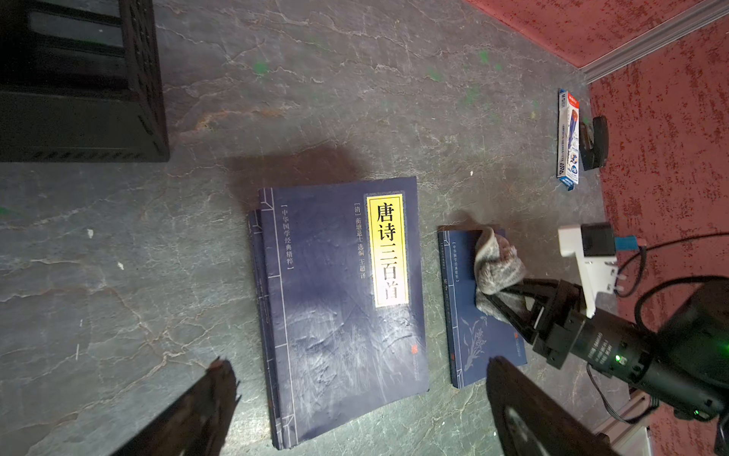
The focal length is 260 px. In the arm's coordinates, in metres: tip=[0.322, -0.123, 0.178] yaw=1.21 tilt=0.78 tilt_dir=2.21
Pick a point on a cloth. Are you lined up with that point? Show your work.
Cloth: at (497, 268)
Spot straight below the gripper: (289, 320)
Offset right in the image ≈ 0.256 m
Offset up in the image ≈ 0.039 m
Image right, in the arm's axes = (cos(yaw), sin(yaw)) = (cos(1.21), sin(1.21)) = (0.353, 0.936)
Image up, in the arm's axes = (-sin(yaw), cos(yaw)) = (-0.936, 0.353)
Move = offset right × image right + offset up × image up = 0.256 × (0.353, 0.936) + 0.039 × (-0.936, 0.353) = (0.054, 0.253) m
Target = tip + move = (0.322, -0.123) + (0.054, 0.253) = (0.376, 0.130) m
Length of the move = √(0.054² + 0.253²) = 0.259 m
Lined up (within 0.02 m)? 0.259 ≥ 0.02, so no
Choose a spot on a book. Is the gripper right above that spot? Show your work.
Book: at (484, 348)
Spot straight below the gripper: (289, 320)
Offset right in the image ≈ 0.271 m
Offset up in the image ≈ -0.061 m
Image right, in the arm's axes = (cos(yaw), sin(yaw)) = (cos(1.21), sin(1.21)) = (0.353, 0.936)
Image up, in the arm's axes = (-sin(yaw), cos(yaw)) = (-0.936, 0.353)
Move = offset right × image right + offset up × image up = 0.271 × (0.353, 0.936) + (-0.061) × (-0.936, 0.353) = (0.153, 0.232) m
Target = tip + move = (0.322, -0.123) + (0.153, 0.232) = (0.475, 0.109) m
Length of the move = √(0.153² + 0.232²) = 0.278 m
Lined up (within 0.02 m)? 0.278 ≥ 0.02, so no
